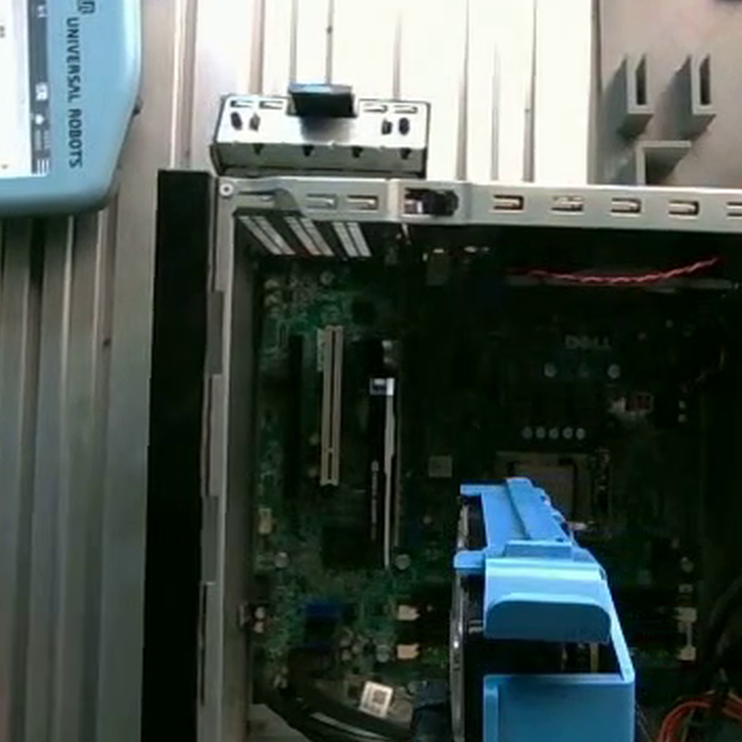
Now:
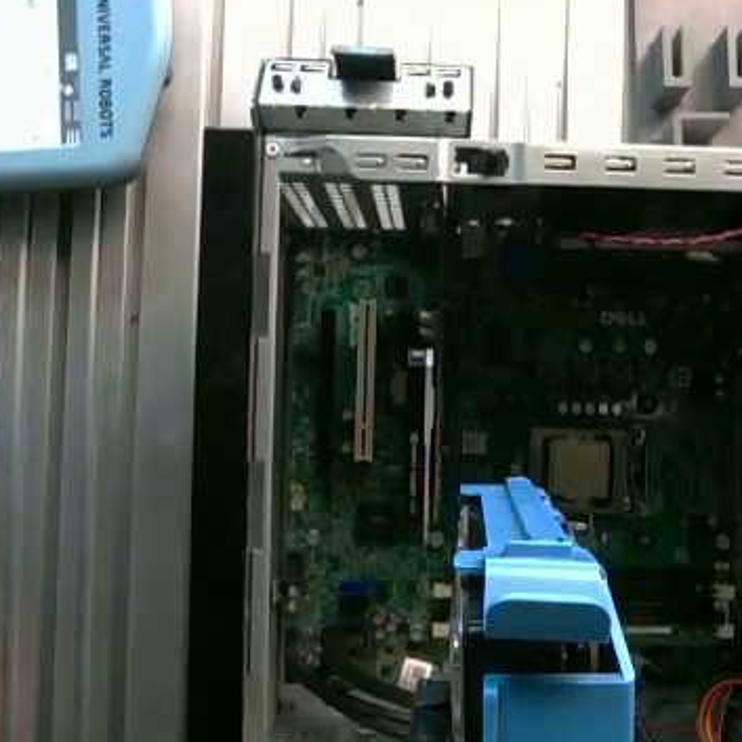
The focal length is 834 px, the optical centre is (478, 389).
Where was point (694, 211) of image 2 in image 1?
[642, 248]
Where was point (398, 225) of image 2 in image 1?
[364, 253]
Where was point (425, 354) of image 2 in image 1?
[386, 382]
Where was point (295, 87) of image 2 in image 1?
[253, 124]
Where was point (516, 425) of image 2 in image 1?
[480, 449]
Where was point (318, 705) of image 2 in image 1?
[283, 726]
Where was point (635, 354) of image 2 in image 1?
[599, 379]
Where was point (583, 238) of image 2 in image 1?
[532, 275]
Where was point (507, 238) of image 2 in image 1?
[471, 265]
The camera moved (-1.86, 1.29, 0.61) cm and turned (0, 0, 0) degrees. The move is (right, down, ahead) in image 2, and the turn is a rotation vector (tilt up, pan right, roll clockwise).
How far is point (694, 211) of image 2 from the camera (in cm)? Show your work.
Match in image 1: (642, 248)
Lens distortion: small
Corrected for the turn = (642, 248) rotated by (0, 0, 0) degrees = (642, 248)
Parallax in x = 642 − 694 = -52 px
Pixels from centre = 642 − 478 = 164 px
Depth = (focal length × move right − pixels from centre × move ahead) ÷ parallax = (834 × (-1.86) − 164 × 0.61) ÷ (-52) = (-1551.24 − 100.04) ÷ (-52) = -1651.28 ÷ (-52) = 31.8 cm
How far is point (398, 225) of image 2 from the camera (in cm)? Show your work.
Match in image 1: (364, 253)
Lens distortion: small
Corrected for the turn = (364, 253) rotated by (0, 0, 0) degrees = (364, 253)
Parallax in x = 364 − 398 = -34 px
Pixels from centre = 364 − 478 = -114 px
Depth = (focal length × move right − pixels from centre × move ahead) ÷ parallax = (834 × (-1.86) − (-114) × 0.61) ÷ (-34) = (-1551.24 − (-69.54)) ÷ (-34) = -1481.7 ÷ (-34) = 43.6 cm
